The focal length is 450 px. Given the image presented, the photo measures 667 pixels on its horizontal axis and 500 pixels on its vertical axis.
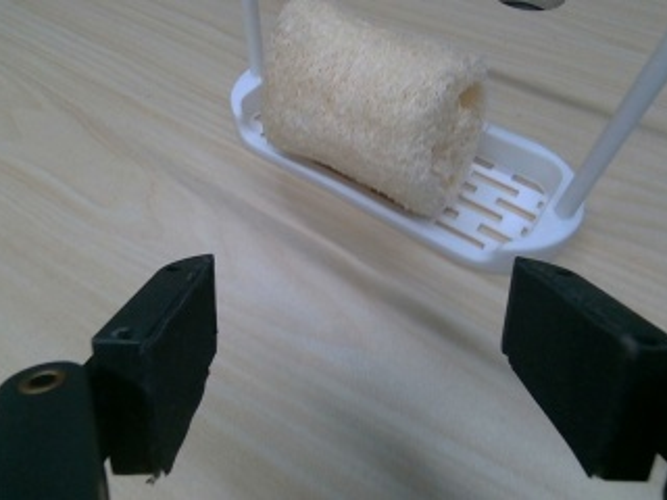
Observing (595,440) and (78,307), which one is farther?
(78,307)

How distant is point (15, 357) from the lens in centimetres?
15.6

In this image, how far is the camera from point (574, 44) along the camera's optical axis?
269 mm

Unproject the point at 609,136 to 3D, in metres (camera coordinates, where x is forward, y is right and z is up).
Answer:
(0.145, 0.087, 0.036)

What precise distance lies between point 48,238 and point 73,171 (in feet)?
0.127

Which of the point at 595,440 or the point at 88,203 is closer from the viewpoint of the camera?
the point at 595,440

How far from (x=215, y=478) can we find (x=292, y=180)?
12.4 cm

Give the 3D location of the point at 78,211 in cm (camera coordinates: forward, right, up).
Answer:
(19.4, -11.3, 1.7)

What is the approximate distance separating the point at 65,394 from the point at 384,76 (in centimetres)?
13.4

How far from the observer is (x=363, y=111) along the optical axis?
0.156 m

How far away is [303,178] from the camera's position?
0.204 metres

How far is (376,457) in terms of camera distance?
140mm

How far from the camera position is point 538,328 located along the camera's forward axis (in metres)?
0.090

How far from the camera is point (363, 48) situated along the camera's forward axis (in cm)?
16.0

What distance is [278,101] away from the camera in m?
0.173
